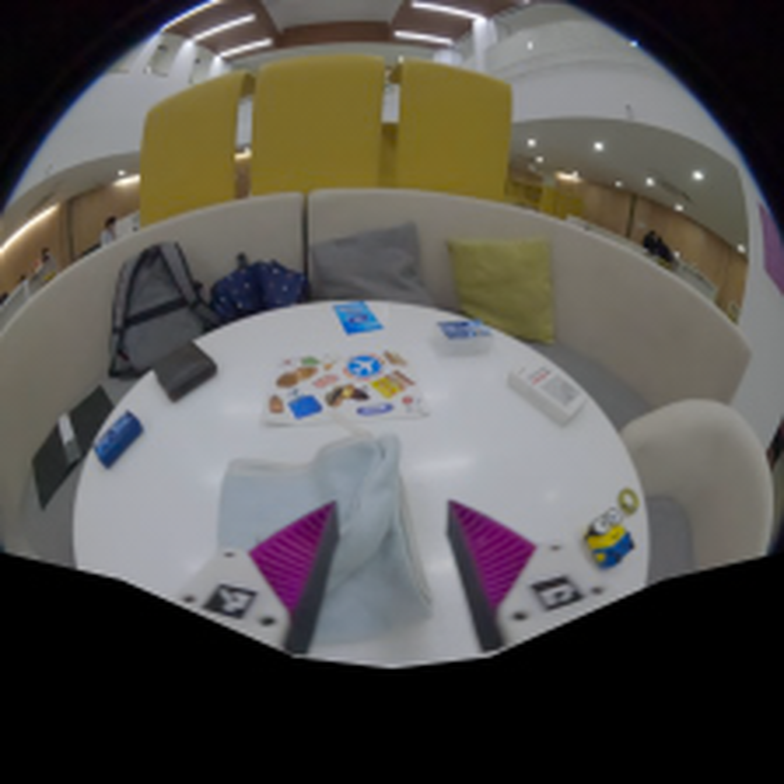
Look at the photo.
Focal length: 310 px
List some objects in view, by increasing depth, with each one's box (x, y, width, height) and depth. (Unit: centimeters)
1. minion keychain: [584, 508, 50, 62]; 22.9 cm
2. black wallet: [150, 343, 67, 59]; 40.7 cm
3. white box: [508, 357, 80, 67]; 42.6 cm
4. sticker sheet: [266, 350, 161, 74]; 43.8 cm
5. white box: [438, 318, 56, 36]; 50.0 cm
6. blue card packet: [332, 301, 50, 35]; 59.3 cm
7. gray backpack: [108, 242, 109, 136]; 81.7 cm
8. yellow pillow: [448, 238, 105, 105]; 102.9 cm
9. gray pillow: [312, 224, 122, 80]; 104.8 cm

